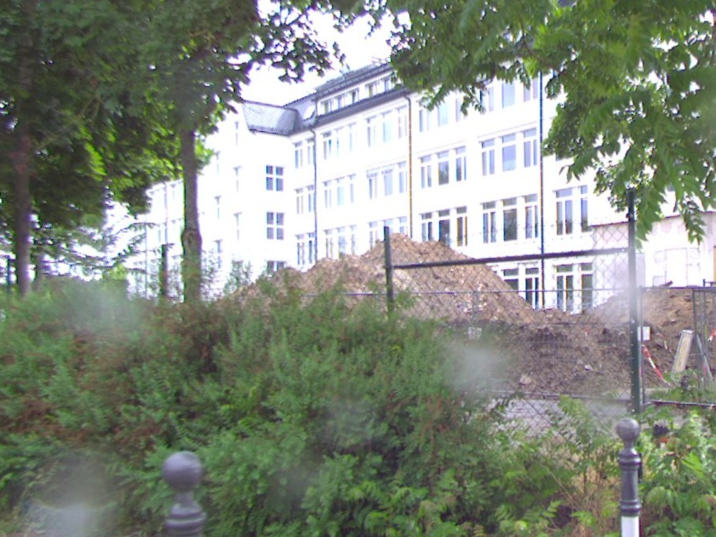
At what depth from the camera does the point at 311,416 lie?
18.7ft

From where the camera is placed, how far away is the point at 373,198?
6468 cm

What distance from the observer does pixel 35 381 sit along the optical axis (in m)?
6.83

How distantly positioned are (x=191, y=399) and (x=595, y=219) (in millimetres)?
36937

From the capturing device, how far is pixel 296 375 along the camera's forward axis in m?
5.50

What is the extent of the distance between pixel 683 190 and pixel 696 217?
225 millimetres

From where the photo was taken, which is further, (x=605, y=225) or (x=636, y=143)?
(x=605, y=225)

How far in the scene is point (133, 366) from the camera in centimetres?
640

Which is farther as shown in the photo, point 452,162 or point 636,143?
point 452,162

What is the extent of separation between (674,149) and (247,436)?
3188 millimetres

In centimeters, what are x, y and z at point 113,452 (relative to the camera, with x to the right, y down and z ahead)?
(-171, 127, 637)

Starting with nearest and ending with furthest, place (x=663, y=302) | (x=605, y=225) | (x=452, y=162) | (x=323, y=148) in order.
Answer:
1. (x=663, y=302)
2. (x=605, y=225)
3. (x=452, y=162)
4. (x=323, y=148)

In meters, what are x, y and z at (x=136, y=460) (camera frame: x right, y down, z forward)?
(-1.46, 1.26, 5.97)

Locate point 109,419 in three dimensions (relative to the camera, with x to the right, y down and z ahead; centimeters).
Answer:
(-172, 103, 630)

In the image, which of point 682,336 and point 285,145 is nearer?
point 682,336

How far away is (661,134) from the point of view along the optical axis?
3.95 metres

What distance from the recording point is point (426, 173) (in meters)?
59.2

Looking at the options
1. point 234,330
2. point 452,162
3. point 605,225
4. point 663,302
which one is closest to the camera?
point 234,330

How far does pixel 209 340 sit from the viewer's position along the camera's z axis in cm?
677

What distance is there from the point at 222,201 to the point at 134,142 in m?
64.1

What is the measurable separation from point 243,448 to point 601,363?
39.6 feet

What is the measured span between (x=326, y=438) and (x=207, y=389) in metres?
1.04

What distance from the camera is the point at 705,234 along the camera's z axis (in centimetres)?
424
